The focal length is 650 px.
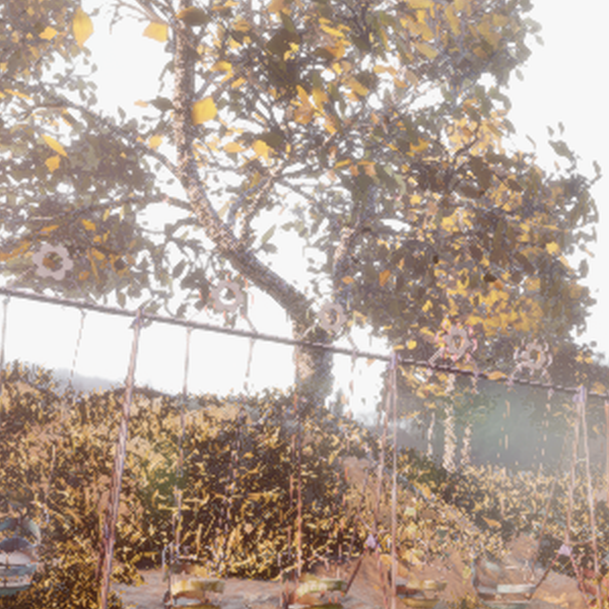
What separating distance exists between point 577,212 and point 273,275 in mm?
12702

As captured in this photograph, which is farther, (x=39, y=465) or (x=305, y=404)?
(x=305, y=404)

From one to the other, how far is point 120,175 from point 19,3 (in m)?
11.6

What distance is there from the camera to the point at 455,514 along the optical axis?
2334cm

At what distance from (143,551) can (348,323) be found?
143 ft

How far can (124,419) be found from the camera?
44.4ft

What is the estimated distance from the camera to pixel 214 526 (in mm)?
19460

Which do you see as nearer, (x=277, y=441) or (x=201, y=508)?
(x=201, y=508)

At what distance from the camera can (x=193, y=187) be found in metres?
26.5

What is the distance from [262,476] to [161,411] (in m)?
6.51

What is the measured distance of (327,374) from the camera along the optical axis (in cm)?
3150

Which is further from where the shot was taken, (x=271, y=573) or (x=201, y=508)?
(x=201, y=508)

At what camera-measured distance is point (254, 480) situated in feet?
66.3

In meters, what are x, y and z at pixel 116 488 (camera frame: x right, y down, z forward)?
(-3.57, 3.61, 12.47)

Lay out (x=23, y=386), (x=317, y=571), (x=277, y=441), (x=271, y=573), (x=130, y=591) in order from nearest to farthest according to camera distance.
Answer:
(x=130, y=591), (x=271, y=573), (x=317, y=571), (x=277, y=441), (x=23, y=386)

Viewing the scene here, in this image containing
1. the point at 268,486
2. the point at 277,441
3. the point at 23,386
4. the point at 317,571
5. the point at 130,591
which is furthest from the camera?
the point at 23,386

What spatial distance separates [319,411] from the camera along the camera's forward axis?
98.2ft

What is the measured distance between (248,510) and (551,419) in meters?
40.4

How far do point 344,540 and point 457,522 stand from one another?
18.6ft

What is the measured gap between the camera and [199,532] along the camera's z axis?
56.6 feet

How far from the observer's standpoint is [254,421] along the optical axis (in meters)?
24.8

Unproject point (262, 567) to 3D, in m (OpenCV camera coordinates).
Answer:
(-1.08, 7.06, 16.61)

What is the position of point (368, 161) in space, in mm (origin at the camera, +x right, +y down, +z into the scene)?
(2843, -5826, 28549)
